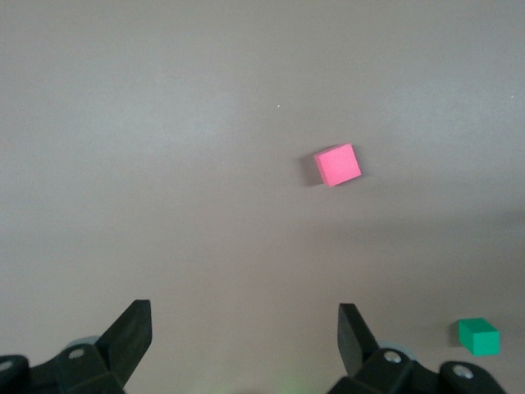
For the jaws to reach the red cube seen at (338, 164), they need to travel 13.7 cm right, 9.0 cm up and 40.0 cm forward.
